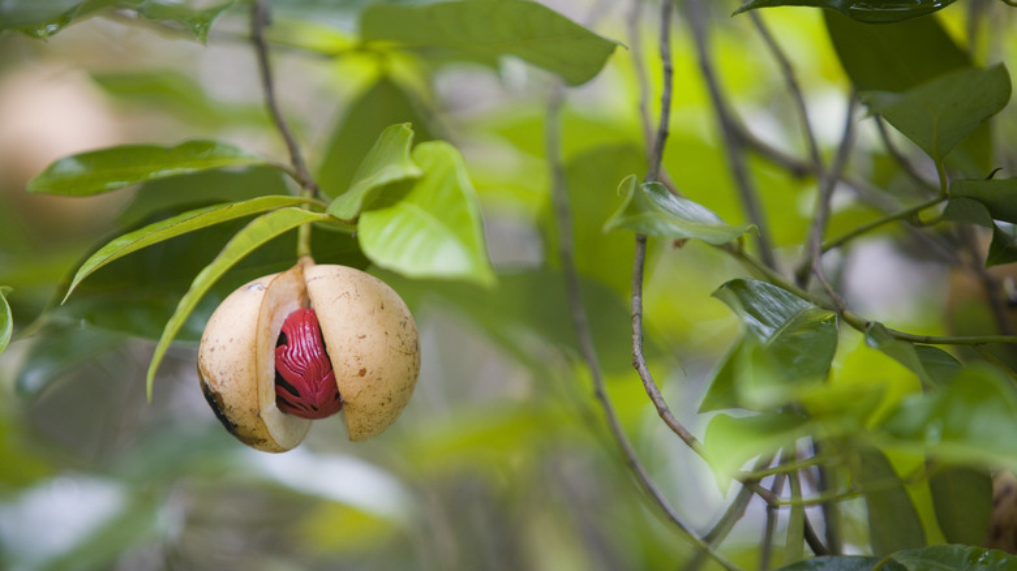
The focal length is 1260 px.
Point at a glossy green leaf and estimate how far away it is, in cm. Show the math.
Location: (174, 274)
Opposite edges: (56, 313), (353, 237)
Span in the image = √((353 − 56)² + (313 − 237)²) = 307 px
True span ≈ 11.6 cm
Depth = focal length × true span / span in the image = 1260 × 11.6 / 307 = 47.6 cm
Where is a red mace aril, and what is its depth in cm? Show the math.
Location: (304, 369)
Opposite edges: (296, 310), (312, 419)
Span in the image = √((312 − 296)² + (419 − 310)²) = 110 px
True span ≈ 3.6 cm
Depth = focal length × true span / span in the image = 1260 × 3.6 / 110 = 41.2 cm
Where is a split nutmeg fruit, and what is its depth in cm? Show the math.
Location: (308, 355)
Opposite edges: (198, 376), (415, 334)
Span in the image = √((415 − 198)² + (376 − 334)²) = 221 px
True span ≈ 7.1 cm
Depth = focal length × true span / span in the image = 1260 × 7.1 / 221 = 40.5 cm
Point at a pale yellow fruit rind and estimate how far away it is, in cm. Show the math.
Location: (250, 360)
Opposite edges: (249, 445), (253, 280)
Span in the image = √((253 − 249)² + (445 − 280)²) = 165 px
True span ≈ 5.3 cm
Depth = focal length × true span / span in the image = 1260 × 5.3 / 165 = 40.5 cm
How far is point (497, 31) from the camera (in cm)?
46.9
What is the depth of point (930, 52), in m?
0.49
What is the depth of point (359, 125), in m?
0.57
